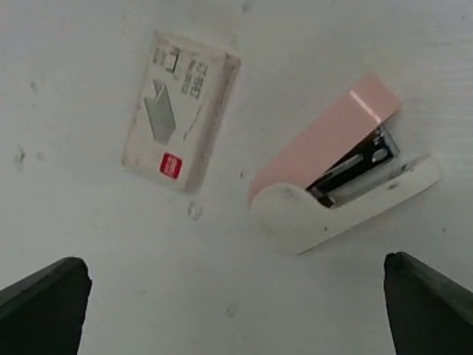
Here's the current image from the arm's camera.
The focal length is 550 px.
Does aligning the hand with the small white staple box at pixel x=189, y=74 involve moving right? Reply YES or NO.
NO.
Estimate the distance from the camera to the small white staple box at pixel x=189, y=74. Measure in centimetres.
20.2 centimeters.
